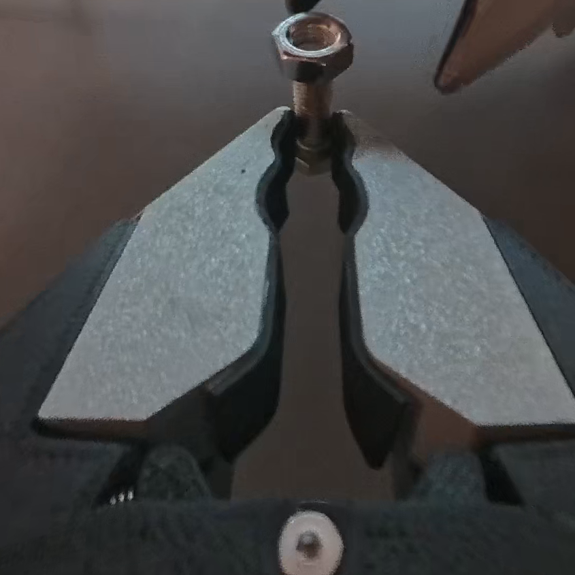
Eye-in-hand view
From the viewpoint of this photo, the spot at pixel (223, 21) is 0.252 m away.
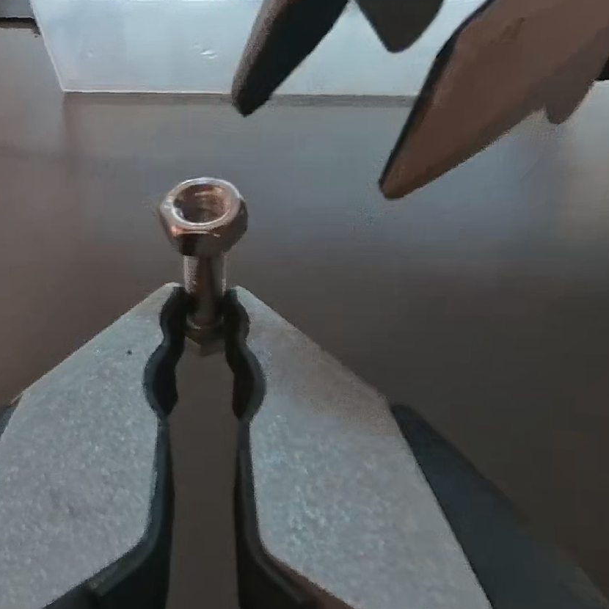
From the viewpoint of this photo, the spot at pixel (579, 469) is 0.202 m away.
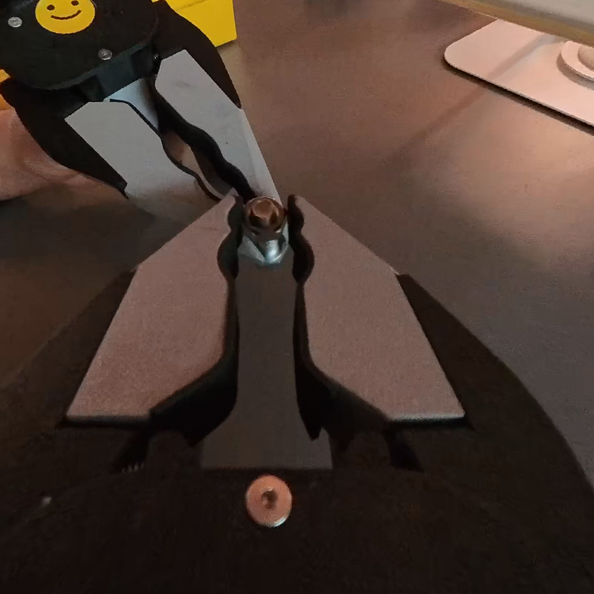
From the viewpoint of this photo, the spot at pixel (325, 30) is 0.378 m away.
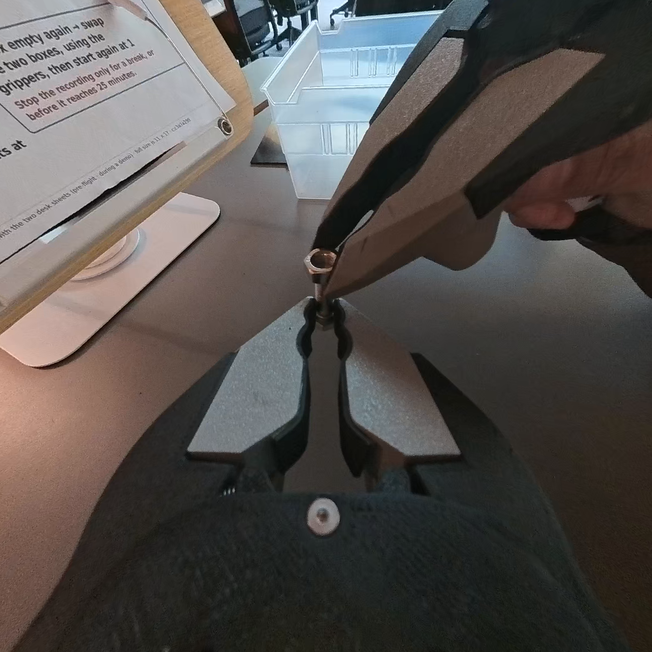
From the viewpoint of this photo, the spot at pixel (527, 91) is 0.076 m away.
